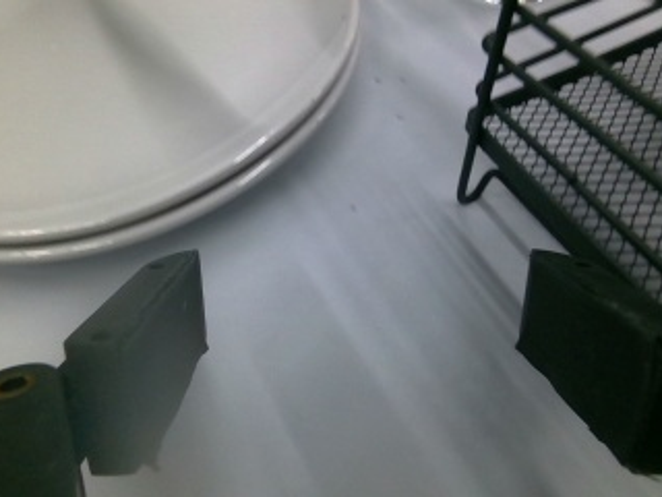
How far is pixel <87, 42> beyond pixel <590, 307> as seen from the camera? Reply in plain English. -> It's 121 mm farther away.
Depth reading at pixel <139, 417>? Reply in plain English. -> Estimated at 65 mm.
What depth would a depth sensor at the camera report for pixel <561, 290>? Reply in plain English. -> Approximately 78 mm.
